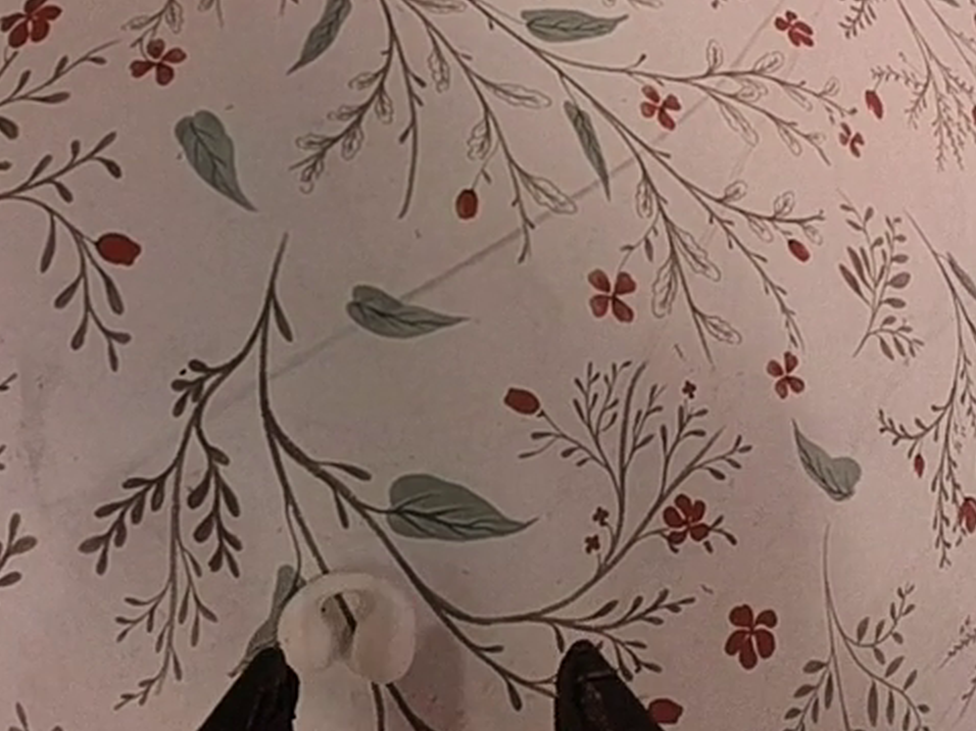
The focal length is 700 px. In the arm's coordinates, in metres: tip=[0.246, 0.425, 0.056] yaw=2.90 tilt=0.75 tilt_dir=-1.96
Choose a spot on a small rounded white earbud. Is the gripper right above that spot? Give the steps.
Small rounded white earbud: at (382, 644)
Going straight down, the gripper lands at: (393, 632)
Offset right in the picture ≈ -0.002 m
Offset up in the picture ≈ -0.003 m
Picture right, in the arm's axes = (cos(yaw), sin(yaw)) = (cos(2.90), sin(2.90)) = (-0.971, 0.239)
Picture up, in the arm's axes = (-sin(yaw), cos(yaw)) = (-0.239, -0.971)
Move = offset right · picture right + offset up · picture up = -0.002 · (-0.971, 0.239) + (-0.003) · (-0.239, -0.971) = (0.003, 0.002) m
Target = tip + move = (0.246, 0.425) + (0.003, 0.002) = (0.249, 0.427) m
Length of the move = √(0.003² + 0.002²) = 0.004 m
Lined up (within 0.02 m)? 0.004 < 0.02, so yes
